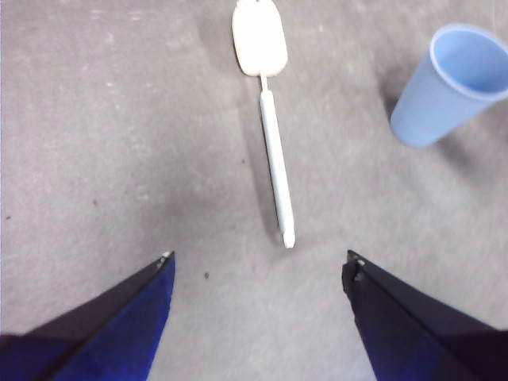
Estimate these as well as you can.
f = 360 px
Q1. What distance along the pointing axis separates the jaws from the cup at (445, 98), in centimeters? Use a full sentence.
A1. Looking down the gripper's axis, the fingertips are behind the cup at (445, 98) by 22.1 centimeters.

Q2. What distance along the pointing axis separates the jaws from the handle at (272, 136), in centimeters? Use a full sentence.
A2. Looking down the gripper's axis, the fingertips are behind the handle at (272, 136) by 24.4 centimeters.

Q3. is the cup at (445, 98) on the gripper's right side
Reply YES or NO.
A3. YES

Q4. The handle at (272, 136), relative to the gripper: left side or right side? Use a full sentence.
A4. The handle at (272, 136) is positioned to the gripper's right.

